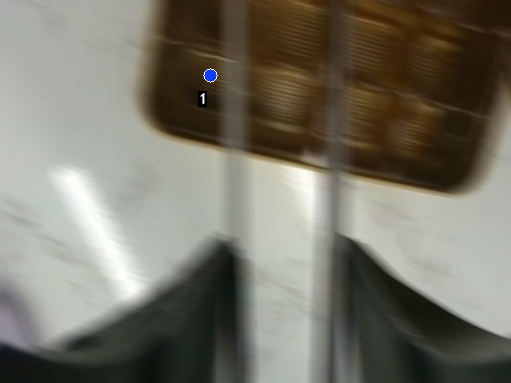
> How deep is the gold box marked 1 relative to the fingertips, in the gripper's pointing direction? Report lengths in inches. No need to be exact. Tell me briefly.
Approximately 6 inches.
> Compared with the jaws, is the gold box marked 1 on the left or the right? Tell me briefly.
I'm going with left.
